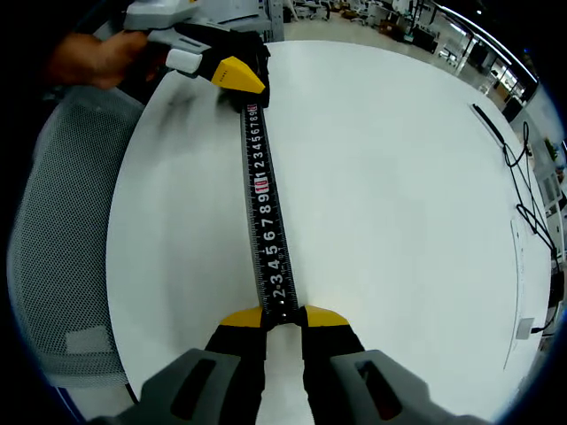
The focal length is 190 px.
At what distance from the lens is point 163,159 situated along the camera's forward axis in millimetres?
175

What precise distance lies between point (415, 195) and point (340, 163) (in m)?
0.08

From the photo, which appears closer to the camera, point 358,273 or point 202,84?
point 358,273

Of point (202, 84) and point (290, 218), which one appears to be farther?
point (202, 84)

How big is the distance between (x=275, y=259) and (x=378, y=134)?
6.75 inches

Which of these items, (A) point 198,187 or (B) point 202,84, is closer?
(A) point 198,187

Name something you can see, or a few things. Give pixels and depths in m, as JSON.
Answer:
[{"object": "dark numbered blade", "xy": [262, 204], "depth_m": 0.124}]

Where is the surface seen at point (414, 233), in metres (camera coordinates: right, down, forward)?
(0.116, 0.012, 0.140)

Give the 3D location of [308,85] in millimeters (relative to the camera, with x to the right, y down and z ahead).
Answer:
(31, -177, 201)

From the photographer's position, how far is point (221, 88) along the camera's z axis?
8.22 inches

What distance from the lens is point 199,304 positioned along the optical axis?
13.0 cm

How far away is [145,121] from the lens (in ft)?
0.67

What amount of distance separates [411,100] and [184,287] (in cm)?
37.3

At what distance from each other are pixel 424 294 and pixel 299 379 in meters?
0.13

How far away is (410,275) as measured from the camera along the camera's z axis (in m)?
0.13

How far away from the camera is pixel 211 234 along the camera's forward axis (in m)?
0.15

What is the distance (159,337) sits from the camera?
0.12m

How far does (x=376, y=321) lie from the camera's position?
121 millimetres
